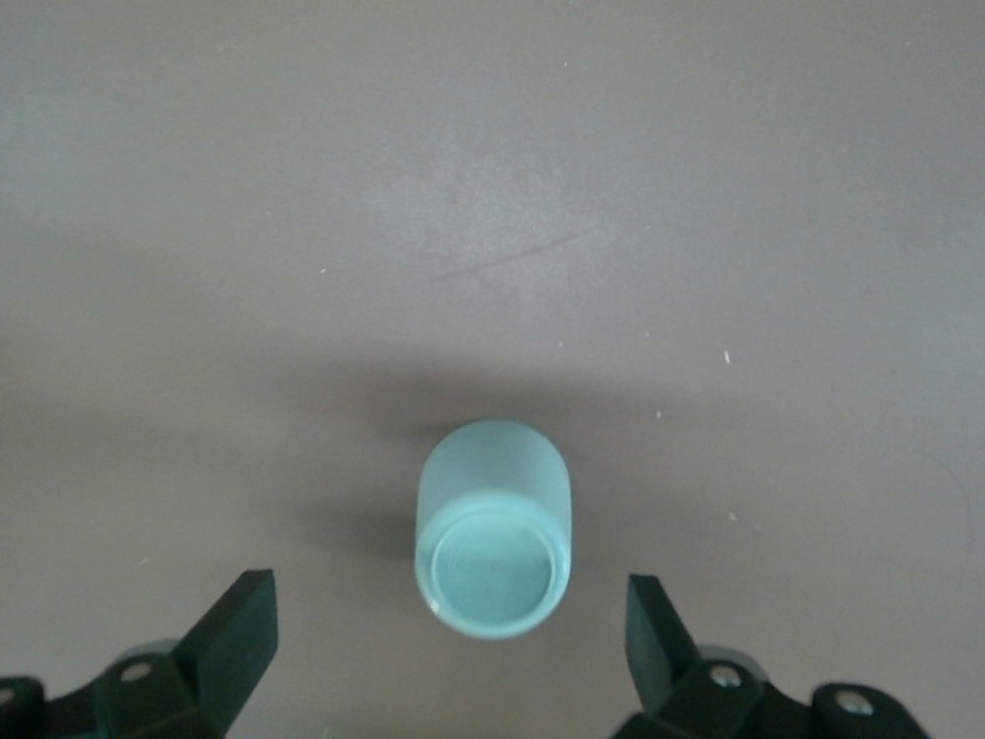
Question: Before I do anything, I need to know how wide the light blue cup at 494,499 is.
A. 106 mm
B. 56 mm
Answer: B

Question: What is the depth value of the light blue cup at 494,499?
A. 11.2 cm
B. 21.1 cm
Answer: B

